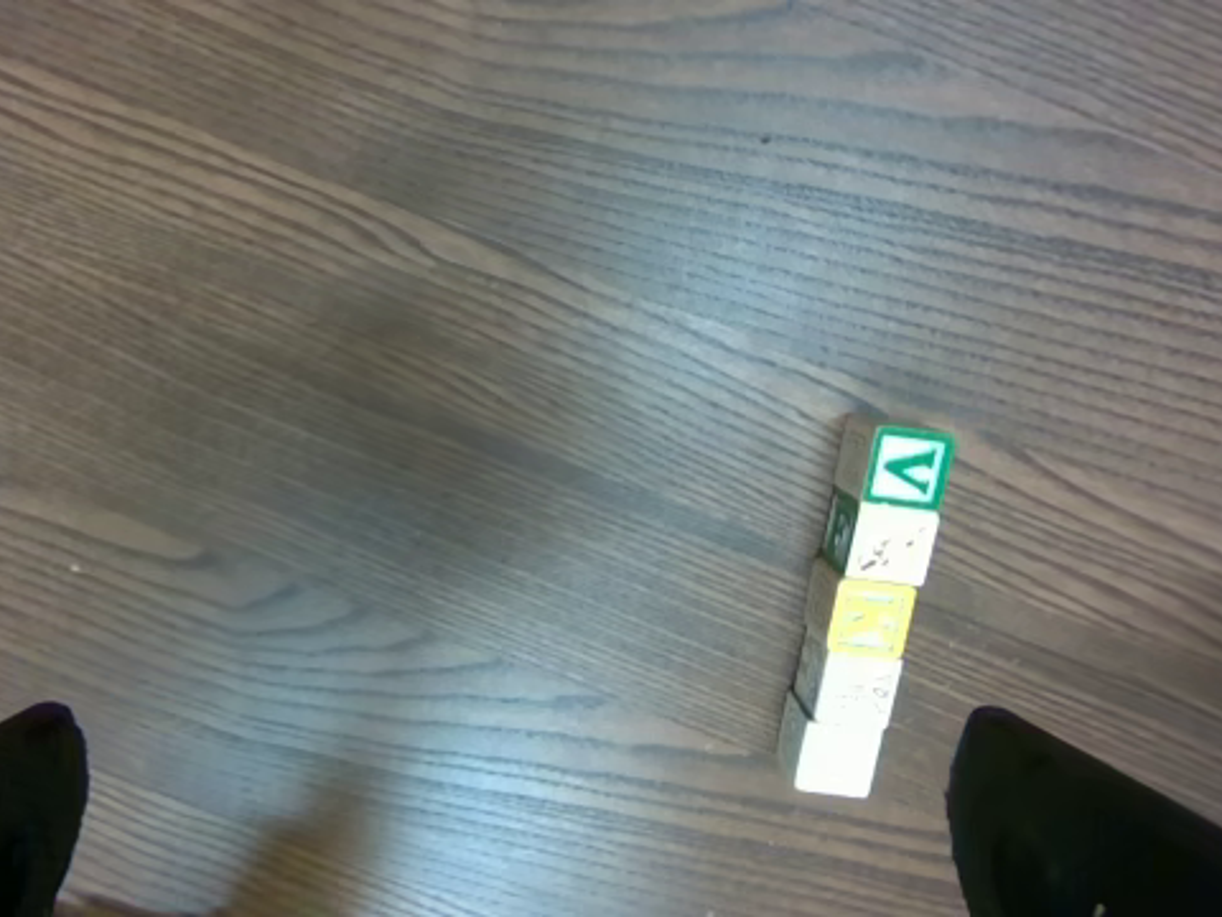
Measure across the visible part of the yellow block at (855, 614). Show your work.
Physical span ≈ 2.9 cm
Edge pixels: (845, 653), (865, 582)
Span in pixels = sqrt((865 - 845)^2 + (653 - 582)^2) = 74 px
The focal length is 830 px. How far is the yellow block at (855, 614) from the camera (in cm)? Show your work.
Distance = focal length * physical span / span in pixels = 830 * 2.9 / 74 = 32.5 cm
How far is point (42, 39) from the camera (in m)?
0.317
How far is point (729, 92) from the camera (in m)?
0.312
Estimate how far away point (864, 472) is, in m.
0.308
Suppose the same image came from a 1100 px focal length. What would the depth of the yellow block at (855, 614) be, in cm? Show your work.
Distance = focal length * physical span / span in pixels = 1100 * 2.9 / 74 = 43.1 cm
